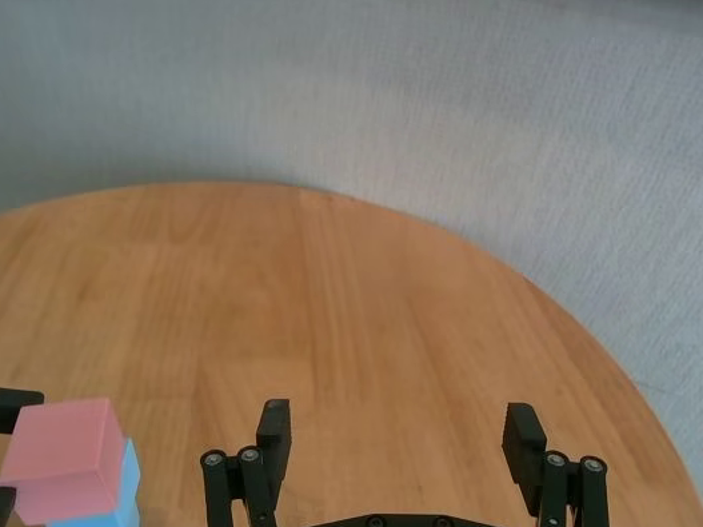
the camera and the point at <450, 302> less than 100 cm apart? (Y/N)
Y
